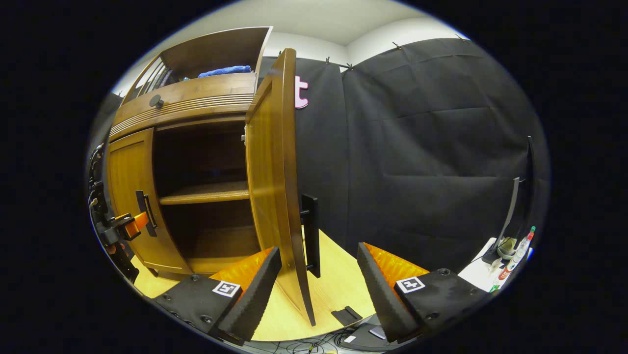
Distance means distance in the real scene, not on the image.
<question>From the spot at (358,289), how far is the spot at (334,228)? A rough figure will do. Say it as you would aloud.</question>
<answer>seven hundred seventy-six millimetres</answer>
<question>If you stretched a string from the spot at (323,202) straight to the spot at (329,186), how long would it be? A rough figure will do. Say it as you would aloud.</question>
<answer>one hundred forty-three millimetres</answer>
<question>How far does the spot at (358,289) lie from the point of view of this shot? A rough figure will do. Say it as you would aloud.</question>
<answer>four hundred four millimetres</answer>
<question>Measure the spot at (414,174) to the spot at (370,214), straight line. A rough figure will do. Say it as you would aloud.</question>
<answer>four hundred thirty-nine millimetres</answer>
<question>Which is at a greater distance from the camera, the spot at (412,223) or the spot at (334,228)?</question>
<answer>the spot at (334,228)</answer>
